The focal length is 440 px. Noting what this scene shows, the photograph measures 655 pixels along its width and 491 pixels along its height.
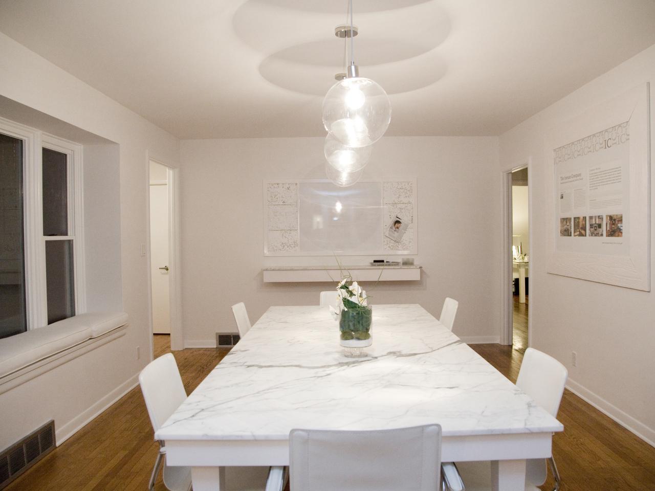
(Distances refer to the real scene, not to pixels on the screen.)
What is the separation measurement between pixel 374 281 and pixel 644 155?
2.92 meters

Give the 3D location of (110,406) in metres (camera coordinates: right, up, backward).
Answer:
(-1.73, -1.29, -3.50)

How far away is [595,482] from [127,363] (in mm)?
3534

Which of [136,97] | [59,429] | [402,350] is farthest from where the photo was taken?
[136,97]

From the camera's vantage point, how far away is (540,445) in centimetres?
133

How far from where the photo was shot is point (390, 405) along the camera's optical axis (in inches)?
58.9

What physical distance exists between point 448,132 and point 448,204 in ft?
2.77

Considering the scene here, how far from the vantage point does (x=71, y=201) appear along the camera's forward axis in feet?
11.9

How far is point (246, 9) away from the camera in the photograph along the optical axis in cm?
220

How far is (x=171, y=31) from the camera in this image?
7.98 ft

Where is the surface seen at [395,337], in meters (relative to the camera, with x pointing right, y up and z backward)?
(0.39, -0.52, -2.48)

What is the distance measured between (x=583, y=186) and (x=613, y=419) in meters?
1.72

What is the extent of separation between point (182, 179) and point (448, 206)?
10.4 feet

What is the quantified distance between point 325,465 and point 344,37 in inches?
86.4

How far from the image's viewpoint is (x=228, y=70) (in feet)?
9.94

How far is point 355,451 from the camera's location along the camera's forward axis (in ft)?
3.68

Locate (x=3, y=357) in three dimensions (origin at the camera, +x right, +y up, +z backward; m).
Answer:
(-1.75, -0.60, -2.37)

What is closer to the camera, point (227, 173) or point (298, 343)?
point (298, 343)

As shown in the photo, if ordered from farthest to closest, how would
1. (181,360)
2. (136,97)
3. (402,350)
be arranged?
1. (181,360)
2. (136,97)
3. (402,350)

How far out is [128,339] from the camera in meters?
3.88

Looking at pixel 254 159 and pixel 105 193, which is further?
pixel 254 159

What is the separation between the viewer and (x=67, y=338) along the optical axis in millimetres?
2914

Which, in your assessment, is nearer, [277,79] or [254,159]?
[277,79]
